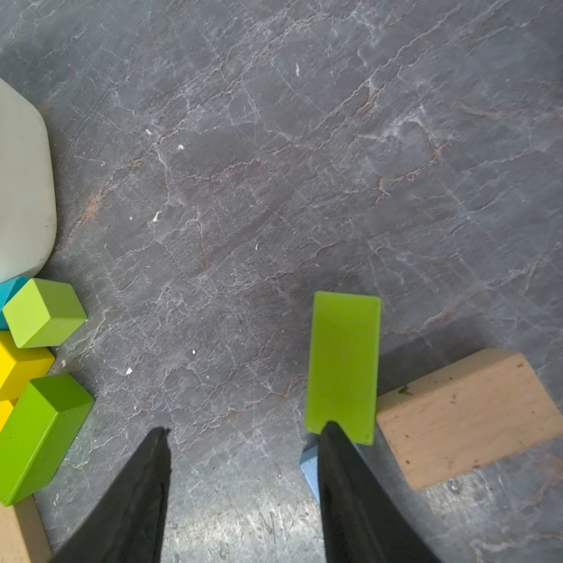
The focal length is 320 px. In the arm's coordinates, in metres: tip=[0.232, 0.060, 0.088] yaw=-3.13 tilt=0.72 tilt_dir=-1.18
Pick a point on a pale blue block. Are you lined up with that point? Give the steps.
Pale blue block: at (308, 468)
Going straight down, the gripper lands at: (287, 402)
Offset right in the picture ≈ 0.012 m
Offset up in the picture ≈ -0.025 m
Picture right, in the arm's axes = (cos(yaw), sin(yaw)) = (cos(-3.13), sin(-3.13)) = (-1.000, -0.012)
Picture up, in the arm's axes = (-sin(yaw), cos(yaw)) = (0.012, -1.000)
Move = offset right × picture right + offset up × picture up = 0.012 × (-1.000, -0.012) + (-0.025) × (0.012, -1.000) = (-0.012, 0.025) m
New position = tip + move = (0.232, 0.060) + (-0.012, 0.025) = (0.220, 0.085) m
Length of the move = √((-0.012)² + 0.025²) = 0.028 m
Lined up (within 0.02 m)? 0.028 ≥ 0.02, so no
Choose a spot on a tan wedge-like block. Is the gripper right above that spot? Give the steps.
Tan wedge-like block: at (469, 419)
Going straight down, the gripper lands at: (287, 402)
Offset right in the picture ≈ 0.076 m
Offset up in the picture ≈ 0.003 m
Picture right, in the arm's axes = (cos(yaw), sin(yaw)) = (cos(-3.13), sin(-3.13)) = (-1.000, -0.012)
Picture up, in the arm's axes = (-sin(yaw), cos(yaw)) = (0.012, -1.000)
Move = offset right × picture right + offset up × picture up = 0.076 × (-1.000, -0.012) + 0.003 × (0.012, -1.000) = (-0.076, -0.004) m
New position = tip + move = (0.232, 0.060) + (-0.076, -0.004) = (0.156, 0.056) m
Length of the move = √((-0.076)² + (-0.004)²) = 0.076 m
Lined up (within 0.02 m)? 0.076 ≥ 0.02, so no
